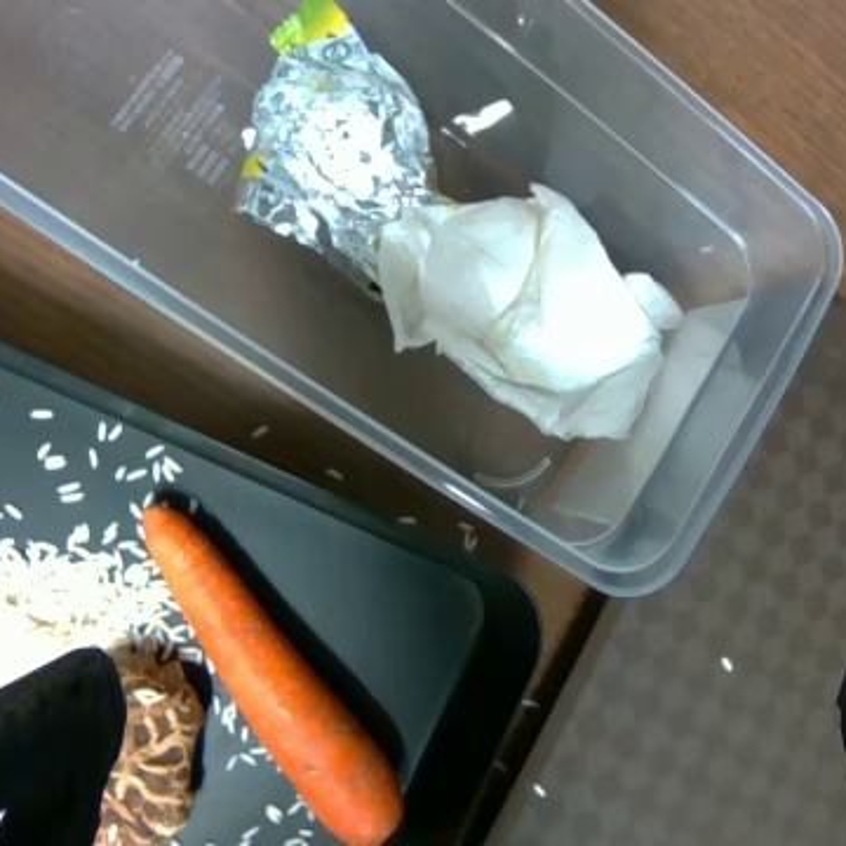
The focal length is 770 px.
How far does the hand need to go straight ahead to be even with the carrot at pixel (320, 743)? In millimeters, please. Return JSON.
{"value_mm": 109}
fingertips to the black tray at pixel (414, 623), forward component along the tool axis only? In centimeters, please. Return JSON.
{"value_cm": 15.4}
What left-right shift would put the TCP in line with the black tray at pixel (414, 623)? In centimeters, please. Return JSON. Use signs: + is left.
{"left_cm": 2.8}
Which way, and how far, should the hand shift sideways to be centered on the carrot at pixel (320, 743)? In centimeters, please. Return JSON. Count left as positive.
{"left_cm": 5.5}
